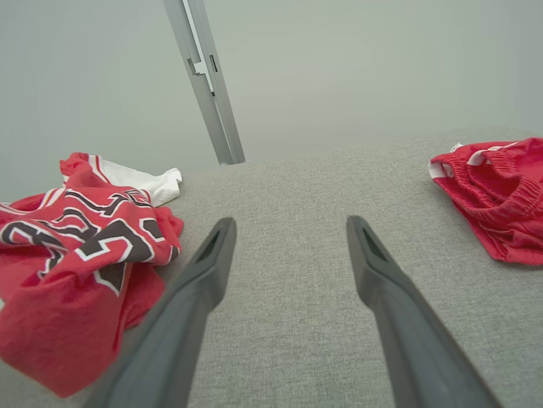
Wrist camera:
Prompt: At what distance from the camera does the garment located at (x=67, y=255) appear?
Response: approximately 6.1 in

Prompt: How far away does pixel (x=437, y=27) sit from the point where this was shot?
Response: approximately 22.5 in

Prompt: Order pixel (x=448, y=80) and pixel (x=500, y=366) by distance to the camera: which is closest?
Response: pixel (x=500, y=366)

